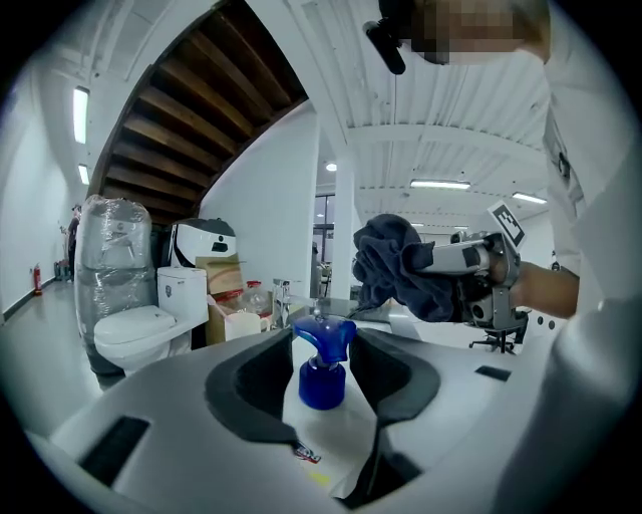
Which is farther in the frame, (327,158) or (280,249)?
(327,158)

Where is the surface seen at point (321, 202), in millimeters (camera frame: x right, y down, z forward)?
(13, -2000, 5400)

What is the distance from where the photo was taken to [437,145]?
5.456 feet

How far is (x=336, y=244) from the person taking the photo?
2037mm

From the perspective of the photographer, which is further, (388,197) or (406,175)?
(388,197)

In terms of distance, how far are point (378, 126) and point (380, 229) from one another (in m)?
2.320

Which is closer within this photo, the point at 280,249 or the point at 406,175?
the point at 280,249

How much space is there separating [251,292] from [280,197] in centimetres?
88.9

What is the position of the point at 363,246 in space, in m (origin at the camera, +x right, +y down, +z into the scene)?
(0.047, -0.011, 0.164)

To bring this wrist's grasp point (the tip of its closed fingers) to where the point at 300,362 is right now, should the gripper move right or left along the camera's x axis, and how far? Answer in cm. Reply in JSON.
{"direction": "left", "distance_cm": 5.8}

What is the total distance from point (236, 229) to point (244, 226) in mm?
122

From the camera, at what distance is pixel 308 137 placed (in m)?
1.295

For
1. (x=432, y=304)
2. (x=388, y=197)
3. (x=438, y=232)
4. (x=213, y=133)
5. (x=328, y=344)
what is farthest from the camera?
(x=438, y=232)

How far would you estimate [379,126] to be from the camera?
1.580 metres

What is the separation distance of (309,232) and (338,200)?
104.9 centimetres

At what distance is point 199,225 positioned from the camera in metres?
1.010

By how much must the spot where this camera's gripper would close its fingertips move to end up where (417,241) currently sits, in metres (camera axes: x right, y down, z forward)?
(0.087, -0.068, 0.024)

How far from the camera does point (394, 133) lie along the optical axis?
5.034 feet

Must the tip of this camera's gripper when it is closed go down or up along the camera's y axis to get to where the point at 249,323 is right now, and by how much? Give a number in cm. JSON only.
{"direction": "down", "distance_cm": 9.6}

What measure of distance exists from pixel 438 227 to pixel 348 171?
15.041 ft

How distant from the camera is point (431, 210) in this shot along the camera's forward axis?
4201 mm

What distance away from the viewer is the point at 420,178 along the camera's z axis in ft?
8.725

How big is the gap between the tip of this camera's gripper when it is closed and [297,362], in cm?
30.1

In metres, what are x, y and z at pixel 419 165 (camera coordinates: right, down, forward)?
(1.820, -1.689, 2.261)

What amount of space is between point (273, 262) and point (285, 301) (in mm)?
903

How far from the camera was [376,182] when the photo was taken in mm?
3147

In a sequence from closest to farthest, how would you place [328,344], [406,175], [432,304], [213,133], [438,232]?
[328,344] < [432,304] < [213,133] < [406,175] < [438,232]
